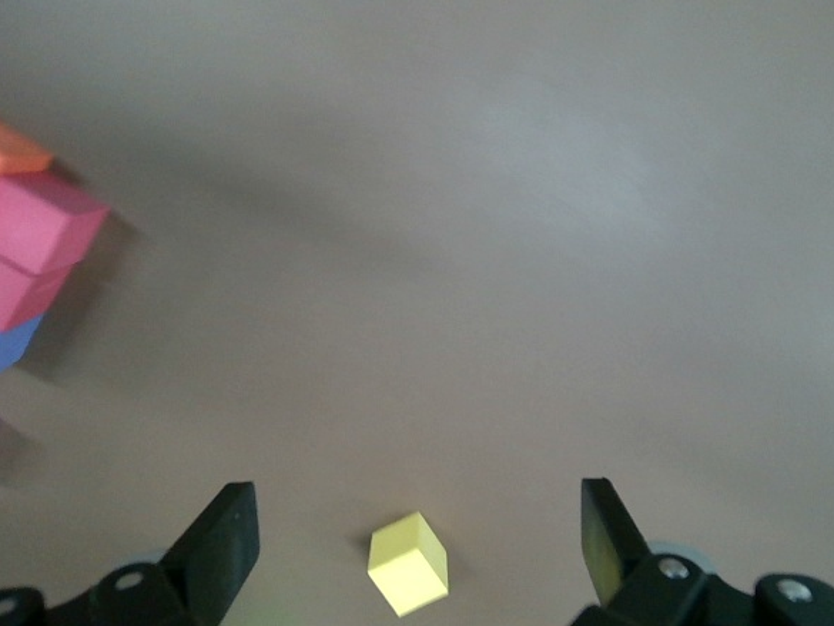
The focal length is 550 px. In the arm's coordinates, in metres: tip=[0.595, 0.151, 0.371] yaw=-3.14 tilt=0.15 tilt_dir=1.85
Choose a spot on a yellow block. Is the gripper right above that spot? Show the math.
Yellow block: at (407, 562)
Going straight down, the gripper lands at: (425, 249)
Gap right in the image: about -0.025 m
Gap up in the image: about -0.310 m
Image right, in the arm's axes = (cos(yaw), sin(yaw)) = (cos(-3.14), sin(-3.14)) = (-1.000, -0.002)
Image up, in the arm's axes = (-sin(yaw), cos(yaw)) = (0.002, -1.000)
Move = gap right * image right + gap up * image up = -0.025 * (-1.000, -0.002) + (-0.310) * (0.002, -1.000) = (0.024, 0.310) m
Target = tip + move = (0.595, 0.151) + (0.024, 0.310) = (0.619, 0.461) m
Distance to move = sqrt(0.024^2 + 0.310^2) = 0.311 m
Lined up (within 0.02 m)? 0.311 >= 0.02, so no
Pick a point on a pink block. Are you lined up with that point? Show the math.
Pink block: at (49, 221)
Going straight down, the gripper lands at: (425, 249)
Gap right in the image: about -0.301 m
Gap up in the image: about 0.040 m
Image right, in the arm's axes = (cos(yaw), sin(yaw)) = (cos(-3.14), sin(-3.14)) = (-1.000, -0.002)
Image up, in the arm's axes = (-sin(yaw), cos(yaw)) = (0.002, -1.000)
Move = gap right * image right + gap up * image up = -0.301 * (-1.000, -0.002) + 0.040 * (0.002, -1.000) = (0.301, -0.039) m
Target = tip + move = (0.595, 0.151) + (0.301, -0.039) = (0.896, 0.112) m
Distance to move = sqrt(0.301^2 + (-0.039)^2) = 0.304 m
Lined up (within 0.02 m)? 0.304 >= 0.02, so no
